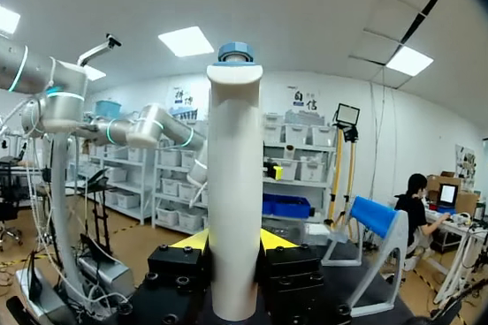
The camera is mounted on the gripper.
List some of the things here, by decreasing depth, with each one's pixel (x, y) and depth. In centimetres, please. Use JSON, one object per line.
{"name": "blue storage bin", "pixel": [105, 109], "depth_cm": 283.0}
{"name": "white storage bin", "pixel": [110, 196], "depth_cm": 278.4}
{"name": "white storage bin", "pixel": [114, 174], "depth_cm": 276.8}
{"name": "white storage bin", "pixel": [125, 200], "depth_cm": 271.5}
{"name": "white storage bin", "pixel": [133, 154], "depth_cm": 257.5}
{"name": "white storage bin", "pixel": [171, 187], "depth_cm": 247.9}
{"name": "white storage bin", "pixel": [168, 157], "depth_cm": 246.6}
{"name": "white storage bin", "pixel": [187, 157], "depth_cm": 242.6}
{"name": "white storage bin", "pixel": [169, 217], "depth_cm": 238.2}
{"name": "white storage bin", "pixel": [191, 220], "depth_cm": 233.0}
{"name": "white storage bin", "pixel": [186, 192], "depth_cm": 229.5}
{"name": "white storage bin", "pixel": [269, 118], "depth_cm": 223.3}
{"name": "white storage bin", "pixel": [271, 132], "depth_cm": 222.7}
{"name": "white storage bin", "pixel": [295, 134], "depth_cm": 210.5}
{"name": "white storage bin", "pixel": [311, 171], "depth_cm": 199.7}
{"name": "white storage bin", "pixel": [289, 167], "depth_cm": 199.2}
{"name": "white storage bin", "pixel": [322, 136], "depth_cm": 198.5}

